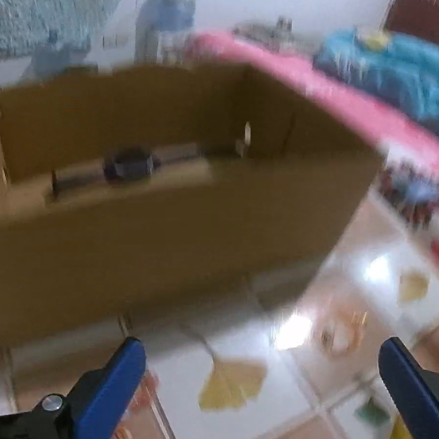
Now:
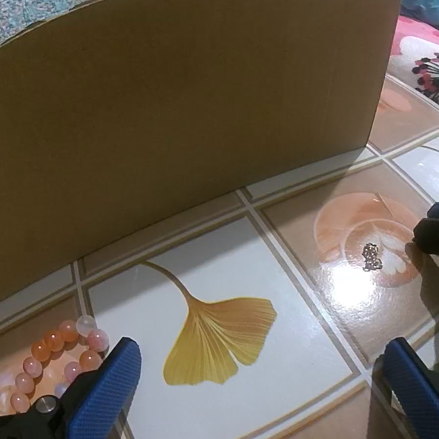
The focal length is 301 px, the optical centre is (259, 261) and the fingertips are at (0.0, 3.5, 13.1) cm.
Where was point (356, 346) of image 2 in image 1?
[315, 392]
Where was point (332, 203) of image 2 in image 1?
[306, 296]
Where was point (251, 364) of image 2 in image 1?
[254, 399]
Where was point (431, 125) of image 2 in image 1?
[383, 233]
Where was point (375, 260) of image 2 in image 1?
[329, 338]
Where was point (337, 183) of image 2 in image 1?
[309, 281]
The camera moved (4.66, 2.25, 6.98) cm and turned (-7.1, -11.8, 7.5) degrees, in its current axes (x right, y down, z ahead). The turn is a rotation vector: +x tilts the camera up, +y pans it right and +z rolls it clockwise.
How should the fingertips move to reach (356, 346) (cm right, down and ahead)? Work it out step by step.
In image 1: (315, 392)
Lens distortion: too large to triangulate
Depth by eye: about 11.4 cm
Right of the camera: about 3.9 cm
Down from the camera: about 3.4 cm
From the fingertips = (right, down, depth) - fingertips = (3.9, 3.4, 11.4) - (0.0, 3.5, 13.1) = (3.9, -0.1, -1.7) cm
If I closed now, would that point be between the fingertips? maybe
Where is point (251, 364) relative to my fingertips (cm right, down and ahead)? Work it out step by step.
In image 1: (254, 399)
Lens distortion: noticeable, but triangulation still works here
Without the rotation = (254, 399) rotated by (7.1, 11.8, -7.5) degrees = (331, 354)
Parallax in x = 331 - 251 = 80 px
Pixels from centre = 331 - 259 = 72 px
Depth = (focal length * move right - pixels from centre * move ahead) / parallax = (301 * 4.66 - 72 * 6.98) / 80 = (1402.66 - 502.56) / 80 = 900.1 / 80 = 11.3 cm
Right of the camera: about -0.3 cm
Down from the camera: about 4.0 cm
From the fingertips = (right, down, depth) - fingertips = (-0.3, 4.0, 11.3) - (0.0, 3.5, 13.1) = (-0.3, 0.5, -1.8) cm
If I closed now, would that point be between the fingertips? yes
